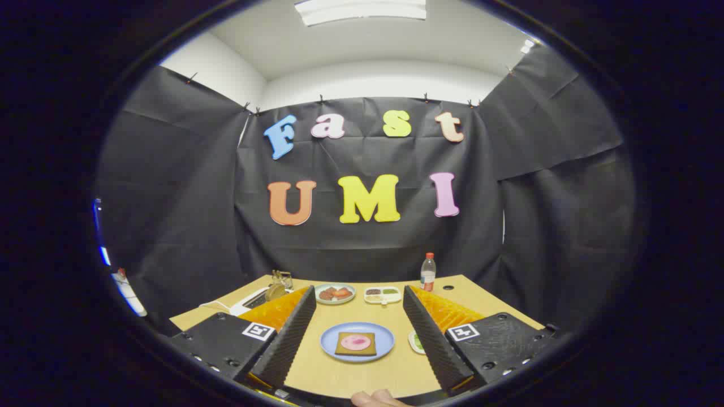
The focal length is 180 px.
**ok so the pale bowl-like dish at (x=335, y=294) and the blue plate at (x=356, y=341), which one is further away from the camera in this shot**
The pale bowl-like dish is further away.

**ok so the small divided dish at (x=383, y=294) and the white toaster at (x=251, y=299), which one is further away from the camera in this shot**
The small divided dish is further away.

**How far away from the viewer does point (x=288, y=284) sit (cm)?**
It's about 73.2 cm away.

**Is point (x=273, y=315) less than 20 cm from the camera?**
yes

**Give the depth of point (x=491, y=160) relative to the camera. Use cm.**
Its depth is about 97.5 cm.

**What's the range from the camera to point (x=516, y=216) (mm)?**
I'd estimate 805 mm.

